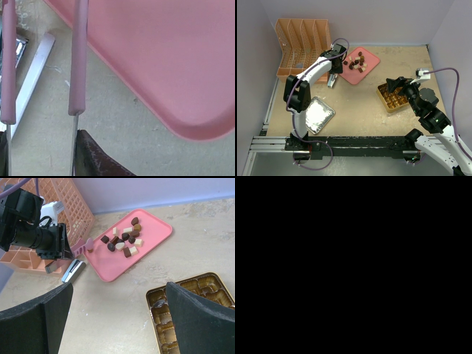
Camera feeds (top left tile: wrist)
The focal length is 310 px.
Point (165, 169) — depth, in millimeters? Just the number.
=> 270
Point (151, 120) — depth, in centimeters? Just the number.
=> 25
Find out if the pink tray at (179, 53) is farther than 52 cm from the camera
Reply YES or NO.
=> NO
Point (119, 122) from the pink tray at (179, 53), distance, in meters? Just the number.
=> 0.07
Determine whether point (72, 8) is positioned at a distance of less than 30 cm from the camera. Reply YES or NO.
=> YES
